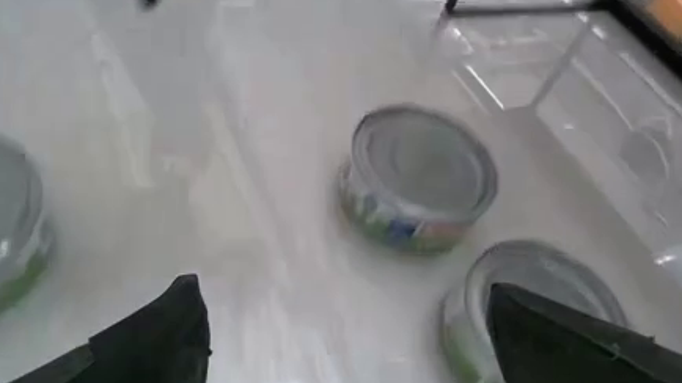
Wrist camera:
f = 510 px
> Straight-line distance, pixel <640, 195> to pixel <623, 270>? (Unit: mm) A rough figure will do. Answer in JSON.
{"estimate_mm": 81}
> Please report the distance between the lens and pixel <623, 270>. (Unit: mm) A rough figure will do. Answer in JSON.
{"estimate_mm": 329}
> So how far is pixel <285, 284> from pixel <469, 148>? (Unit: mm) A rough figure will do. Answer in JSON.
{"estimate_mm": 138}
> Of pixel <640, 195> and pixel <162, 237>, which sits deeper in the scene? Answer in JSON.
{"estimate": "pixel <640, 195>"}
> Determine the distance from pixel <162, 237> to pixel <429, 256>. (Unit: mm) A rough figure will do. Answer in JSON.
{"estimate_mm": 148}
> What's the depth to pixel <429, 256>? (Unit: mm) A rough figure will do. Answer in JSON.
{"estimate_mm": 295}
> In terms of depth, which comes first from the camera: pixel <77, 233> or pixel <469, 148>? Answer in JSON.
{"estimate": "pixel <77, 233>"}
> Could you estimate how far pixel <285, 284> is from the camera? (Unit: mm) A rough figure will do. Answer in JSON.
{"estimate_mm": 258}
